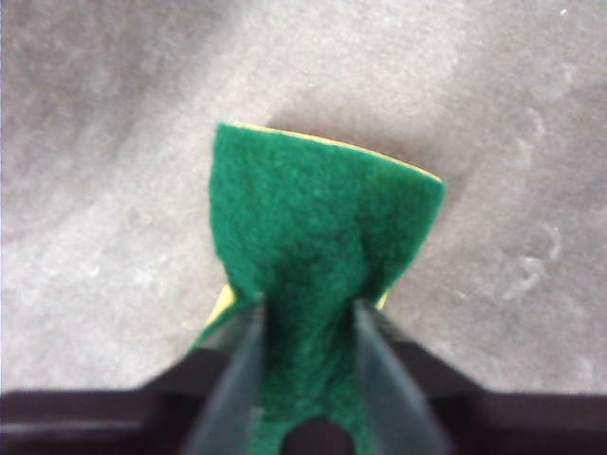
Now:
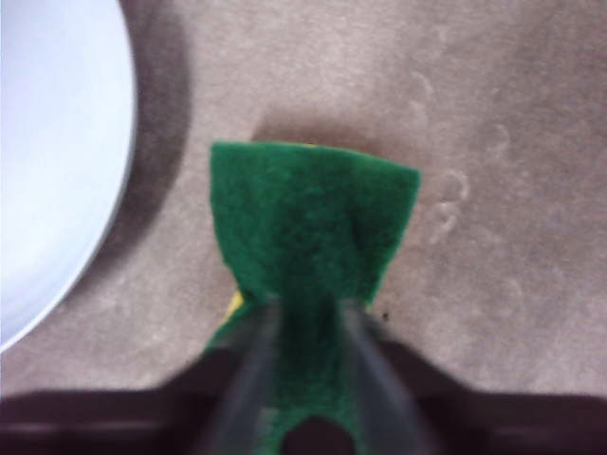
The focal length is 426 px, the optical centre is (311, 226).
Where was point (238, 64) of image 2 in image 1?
[338, 59]
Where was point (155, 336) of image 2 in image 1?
[183, 326]
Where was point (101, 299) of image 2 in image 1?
[137, 273]
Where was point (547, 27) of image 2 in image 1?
out of view
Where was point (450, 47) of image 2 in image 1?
[575, 90]
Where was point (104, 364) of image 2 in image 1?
[124, 342]
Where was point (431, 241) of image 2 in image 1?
[505, 296]
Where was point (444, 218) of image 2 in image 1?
[526, 274]
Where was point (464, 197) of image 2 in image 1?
[553, 257]
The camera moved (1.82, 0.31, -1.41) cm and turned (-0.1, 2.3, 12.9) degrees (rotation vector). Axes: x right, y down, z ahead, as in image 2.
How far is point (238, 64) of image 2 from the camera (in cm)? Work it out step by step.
Match in image 1: (338, 59)
Lens distortion: small
With the camera's turn undone = (338, 59) rotated by (0.1, -2.3, -12.9) degrees = (283, 58)
Parallax in x = 283 - 238 = 45 px
Pixels from centre = 283 - 311 = -28 px
Depth = (focal length * move right - pixels from centre * move ahead) / parallax = (426 * 1.82 - (-28) * (-1.41)) / 45 = (775.32 - 39.48) / 45 = 735.84 / 45 = 16.4 cm
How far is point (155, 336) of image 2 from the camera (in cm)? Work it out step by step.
Match in image 1: (183, 326)
Lens distortion: small
With the camera's turn undone = (183, 326) rotated by (0.1, -2.3, -12.9) degrees = (190, 355)
Parallax in x = 190 - 155 = 35 px
Pixels from centre = 190 - 311 = -121 px
Depth = (focal length * move right - pixels from centre * move ahead) / parallax = (426 * 1.82 - (-121) * (-1.41)) / 35 = (775.32 - 170.61) / 35 = 604.71 / 35 = 17.3 cm
